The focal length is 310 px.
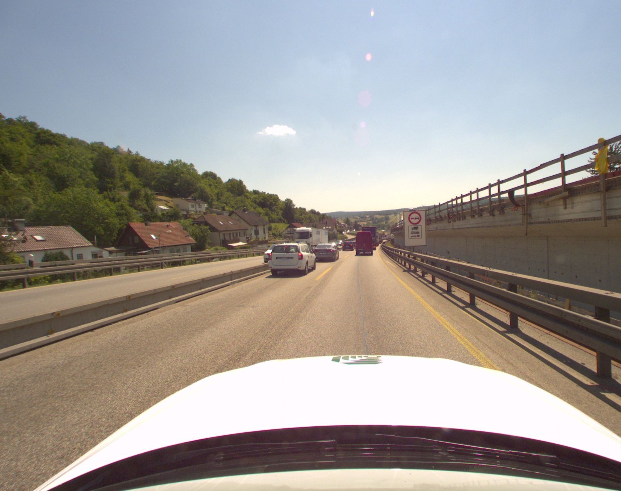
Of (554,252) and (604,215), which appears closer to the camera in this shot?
(604,215)

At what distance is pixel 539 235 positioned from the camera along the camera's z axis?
40.9 ft

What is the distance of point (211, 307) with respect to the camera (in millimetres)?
7931

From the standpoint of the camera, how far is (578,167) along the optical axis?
8528 mm

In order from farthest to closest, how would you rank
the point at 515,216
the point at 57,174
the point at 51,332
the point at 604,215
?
the point at 57,174 > the point at 515,216 > the point at 604,215 > the point at 51,332

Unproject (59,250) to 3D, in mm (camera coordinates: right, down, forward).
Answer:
(-33175, 630, 46461)

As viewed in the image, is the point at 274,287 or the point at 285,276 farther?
the point at 285,276

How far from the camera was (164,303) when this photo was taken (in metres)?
8.19

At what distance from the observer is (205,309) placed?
7.72m

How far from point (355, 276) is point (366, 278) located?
2.93ft

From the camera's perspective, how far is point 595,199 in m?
8.13

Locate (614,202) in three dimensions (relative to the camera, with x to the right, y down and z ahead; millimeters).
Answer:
(8580, -1182, 7435)

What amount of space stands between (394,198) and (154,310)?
12.6m

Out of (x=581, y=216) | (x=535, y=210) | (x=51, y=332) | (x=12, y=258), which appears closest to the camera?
(x=51, y=332)

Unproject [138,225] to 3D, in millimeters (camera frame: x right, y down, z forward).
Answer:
(-30668, -3677, 60877)

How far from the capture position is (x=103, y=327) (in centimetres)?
643

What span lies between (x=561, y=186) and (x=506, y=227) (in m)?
4.60

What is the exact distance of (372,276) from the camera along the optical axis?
1355 centimetres

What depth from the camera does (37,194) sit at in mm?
66589

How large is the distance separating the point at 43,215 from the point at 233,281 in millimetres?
60439

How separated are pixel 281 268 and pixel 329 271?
3466mm

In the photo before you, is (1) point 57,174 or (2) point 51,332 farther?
(1) point 57,174

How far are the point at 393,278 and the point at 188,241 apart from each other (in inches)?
2367
